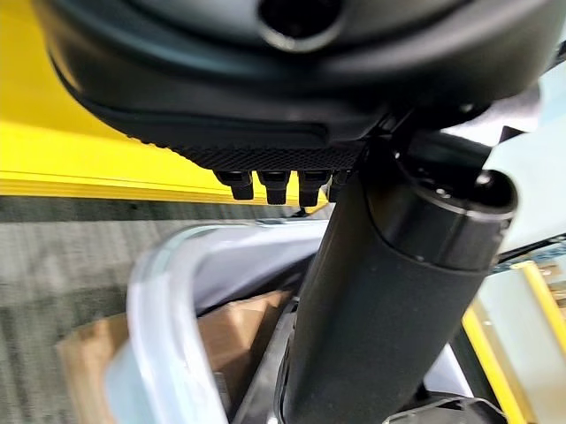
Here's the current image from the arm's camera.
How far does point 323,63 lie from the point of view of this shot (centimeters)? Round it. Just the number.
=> 5
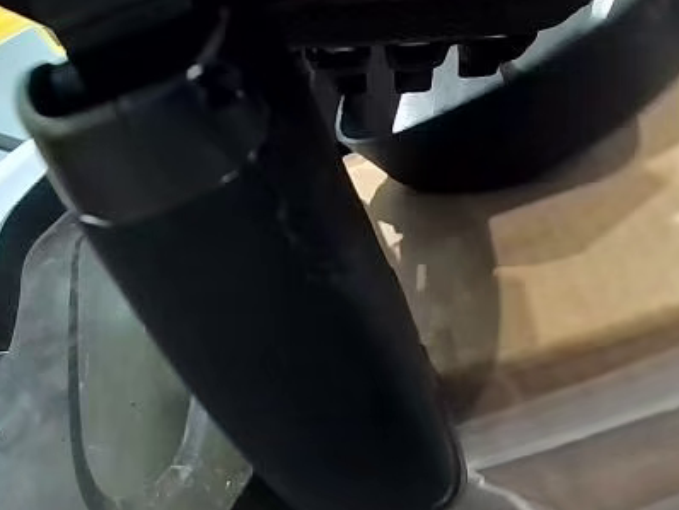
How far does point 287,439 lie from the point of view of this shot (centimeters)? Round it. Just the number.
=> 8
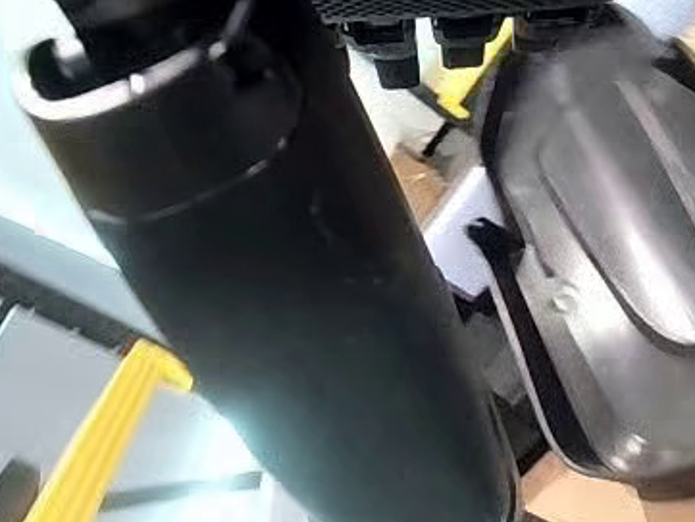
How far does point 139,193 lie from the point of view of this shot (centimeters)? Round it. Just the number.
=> 6
